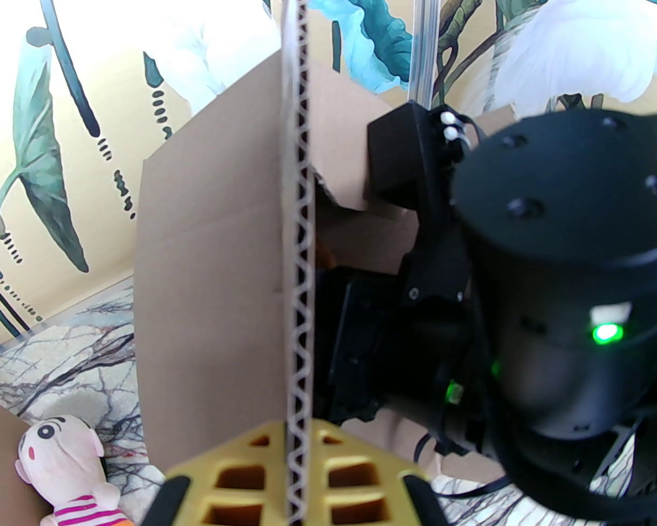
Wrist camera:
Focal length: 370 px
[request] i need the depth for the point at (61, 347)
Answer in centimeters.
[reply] 39.3 centimeters.
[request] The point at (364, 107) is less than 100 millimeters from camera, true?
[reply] No.
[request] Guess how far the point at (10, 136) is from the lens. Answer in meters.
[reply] 0.268 meters.
